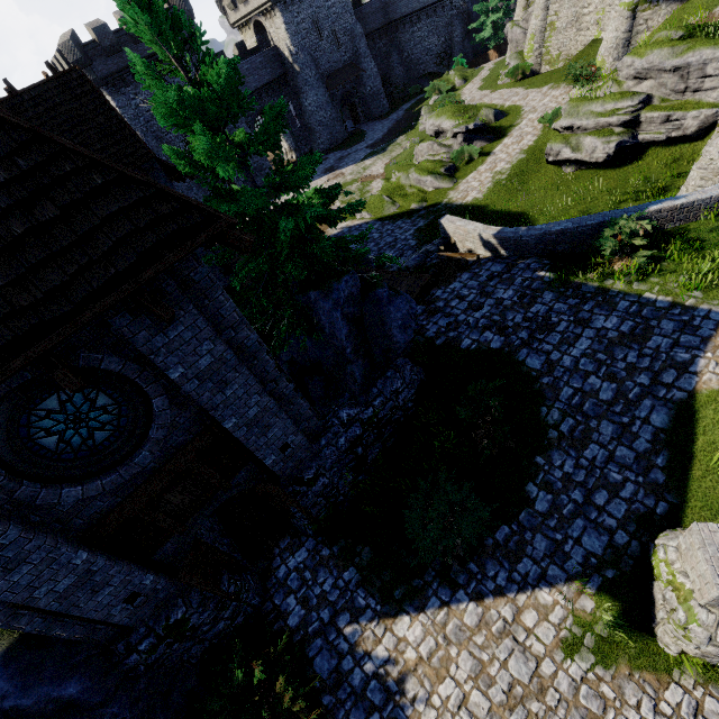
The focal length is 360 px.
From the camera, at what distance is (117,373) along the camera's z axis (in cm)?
562

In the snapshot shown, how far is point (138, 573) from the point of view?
665 cm

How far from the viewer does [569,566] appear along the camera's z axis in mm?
7469

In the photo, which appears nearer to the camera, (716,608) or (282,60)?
(716,608)

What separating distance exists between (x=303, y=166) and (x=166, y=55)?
10.7ft

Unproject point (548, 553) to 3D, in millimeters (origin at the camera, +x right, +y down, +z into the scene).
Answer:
(4046, 4142, 7684)

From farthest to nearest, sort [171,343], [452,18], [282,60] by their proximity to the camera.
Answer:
[452,18] → [282,60] → [171,343]

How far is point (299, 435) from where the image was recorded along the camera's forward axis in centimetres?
805

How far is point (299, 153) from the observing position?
4731 centimetres

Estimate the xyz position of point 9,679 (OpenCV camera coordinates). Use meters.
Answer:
(-5.84, 5.34, 6.00)

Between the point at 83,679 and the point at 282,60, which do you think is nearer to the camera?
the point at 83,679

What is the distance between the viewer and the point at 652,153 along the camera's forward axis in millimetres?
15984

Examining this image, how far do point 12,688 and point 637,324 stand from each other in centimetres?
1422

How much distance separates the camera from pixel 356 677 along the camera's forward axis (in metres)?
7.38

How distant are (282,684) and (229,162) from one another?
10.7 metres

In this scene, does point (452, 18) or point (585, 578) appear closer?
point (585, 578)

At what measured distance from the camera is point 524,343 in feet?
31.3

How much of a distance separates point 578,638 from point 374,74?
187 feet

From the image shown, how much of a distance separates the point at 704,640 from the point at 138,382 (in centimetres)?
992

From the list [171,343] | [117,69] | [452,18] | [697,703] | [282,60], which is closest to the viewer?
[171,343]

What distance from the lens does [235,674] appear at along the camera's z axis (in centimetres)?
682

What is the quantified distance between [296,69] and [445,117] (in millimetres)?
26721

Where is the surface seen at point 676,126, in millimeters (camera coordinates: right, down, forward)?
(12966, -9524, 14688)
